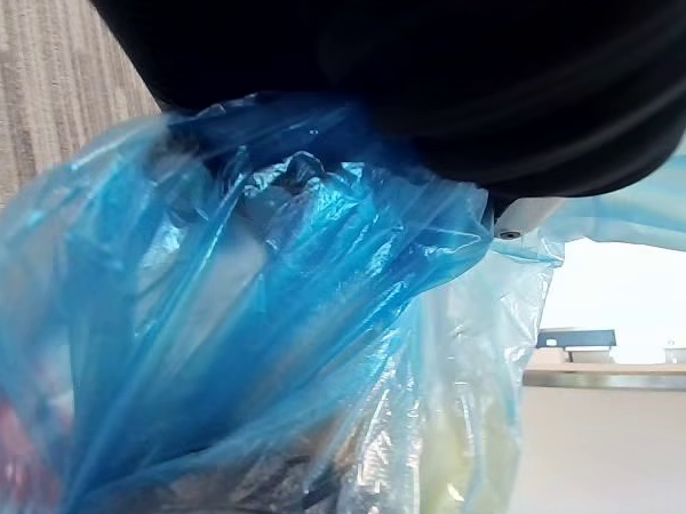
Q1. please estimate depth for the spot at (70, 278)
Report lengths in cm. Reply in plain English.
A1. The camera sees the spot at (70, 278) at a depth of 8 centimeters.

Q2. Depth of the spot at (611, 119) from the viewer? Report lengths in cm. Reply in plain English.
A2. In this image, the depth of the spot at (611, 119) is roughly 4 centimeters.

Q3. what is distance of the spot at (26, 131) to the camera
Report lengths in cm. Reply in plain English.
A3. Along the camera's viewing axis, the spot at (26, 131) is 60 centimeters out.

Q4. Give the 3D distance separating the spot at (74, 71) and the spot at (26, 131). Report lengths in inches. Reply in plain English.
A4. The 3D distance between the spot at (74, 71) and the spot at (26, 131) comes to 6 inches.

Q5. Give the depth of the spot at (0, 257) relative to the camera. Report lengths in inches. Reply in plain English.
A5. The estimated depth of the spot at (0, 257) from the camera is 3 inches.

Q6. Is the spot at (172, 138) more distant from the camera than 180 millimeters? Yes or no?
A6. No

